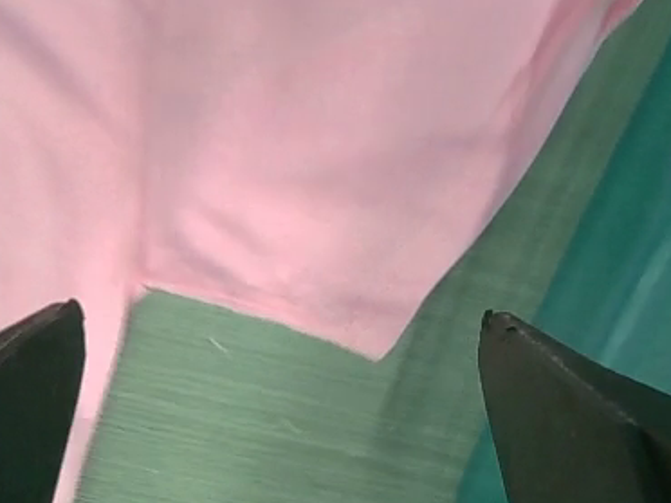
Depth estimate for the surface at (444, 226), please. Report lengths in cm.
Depth: 28.0 centimeters.
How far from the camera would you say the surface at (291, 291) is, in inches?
That's 11.1 inches.
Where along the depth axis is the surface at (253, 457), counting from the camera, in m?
I'd say 0.306 meters.
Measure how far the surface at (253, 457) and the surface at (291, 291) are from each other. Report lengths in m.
I get 0.080 meters.
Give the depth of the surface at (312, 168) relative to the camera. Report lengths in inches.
10.4 inches.
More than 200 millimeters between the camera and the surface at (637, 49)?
yes
